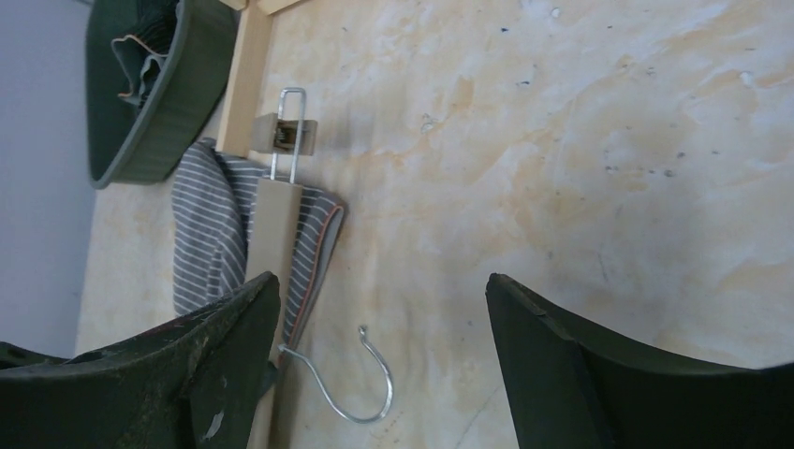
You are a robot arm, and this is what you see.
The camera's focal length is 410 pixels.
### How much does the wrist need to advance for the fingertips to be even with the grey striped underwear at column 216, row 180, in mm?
161mm

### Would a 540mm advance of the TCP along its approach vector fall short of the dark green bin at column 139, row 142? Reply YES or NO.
NO

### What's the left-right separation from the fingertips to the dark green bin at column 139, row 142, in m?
left by 0.243m

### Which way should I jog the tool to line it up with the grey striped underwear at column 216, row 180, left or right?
left

